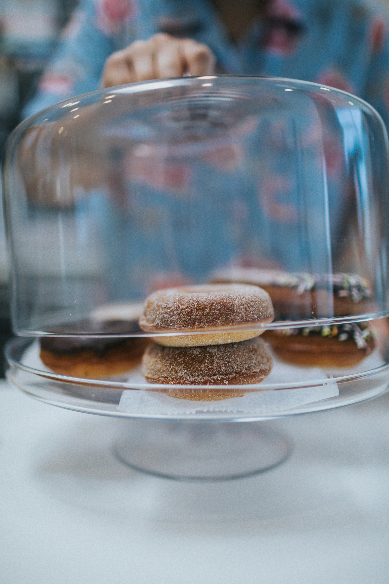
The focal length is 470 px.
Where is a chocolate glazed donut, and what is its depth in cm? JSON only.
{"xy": [324, 344], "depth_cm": 32.4}
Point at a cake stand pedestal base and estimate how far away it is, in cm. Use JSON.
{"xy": [202, 449], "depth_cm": 30.0}
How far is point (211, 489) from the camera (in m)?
0.256
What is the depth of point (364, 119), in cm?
27.9
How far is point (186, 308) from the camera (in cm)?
24.5
